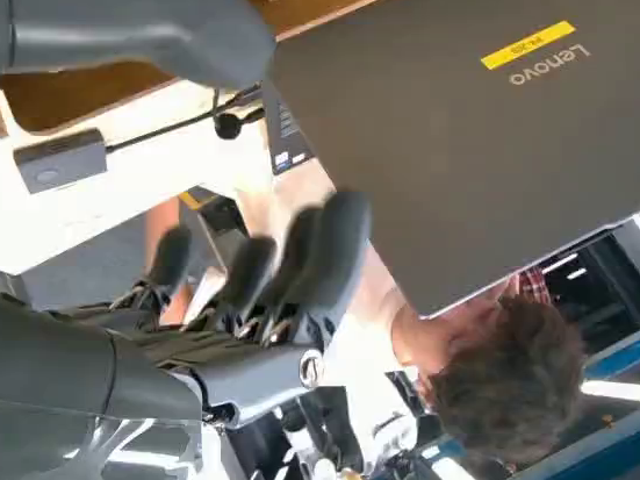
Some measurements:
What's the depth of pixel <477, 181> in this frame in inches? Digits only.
13.7
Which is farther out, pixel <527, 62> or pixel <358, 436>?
pixel <358, 436>
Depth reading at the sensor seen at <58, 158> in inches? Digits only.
14.9
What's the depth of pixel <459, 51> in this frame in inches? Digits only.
15.7
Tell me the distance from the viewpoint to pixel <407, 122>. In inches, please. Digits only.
14.7
